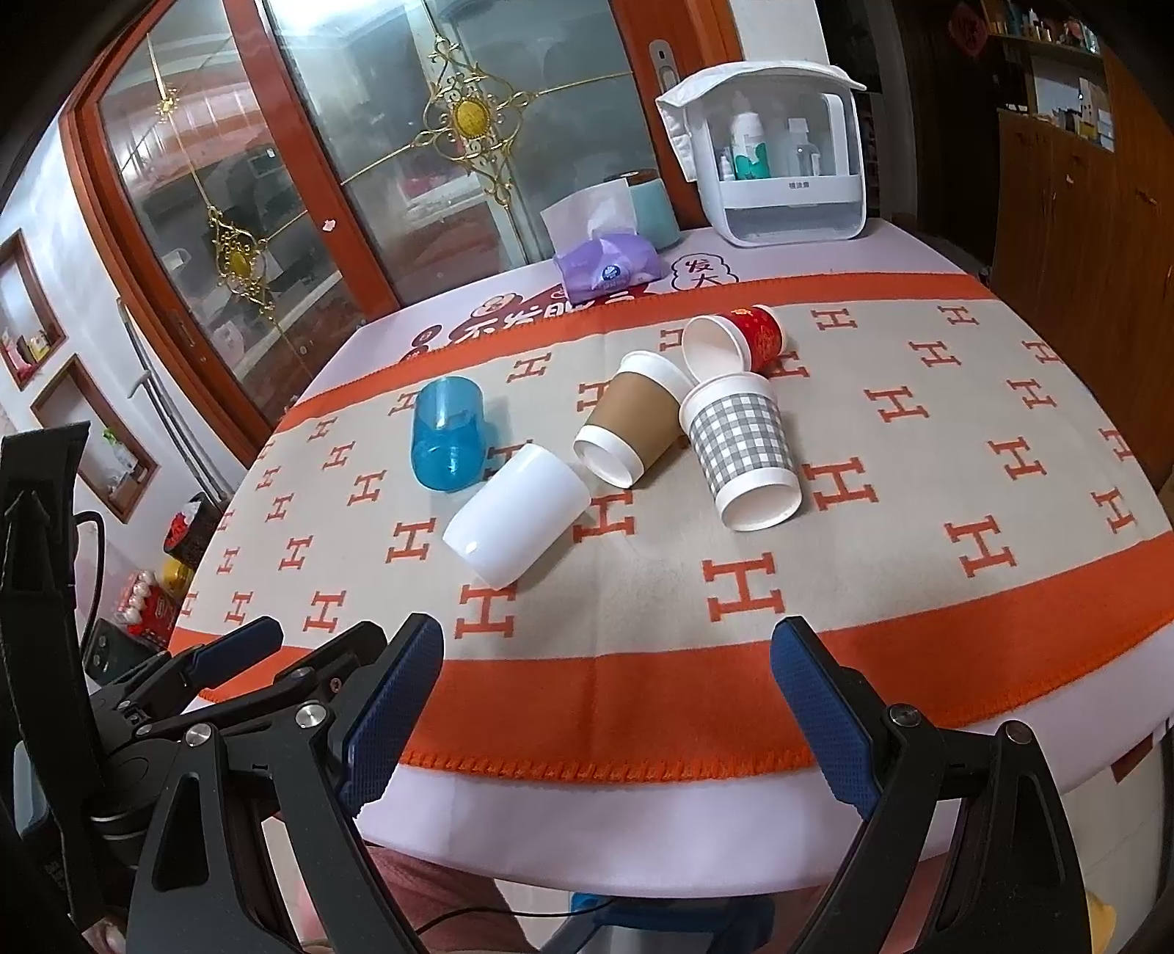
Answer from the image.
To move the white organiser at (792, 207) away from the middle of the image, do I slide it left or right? right
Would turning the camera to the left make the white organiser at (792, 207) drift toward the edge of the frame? yes
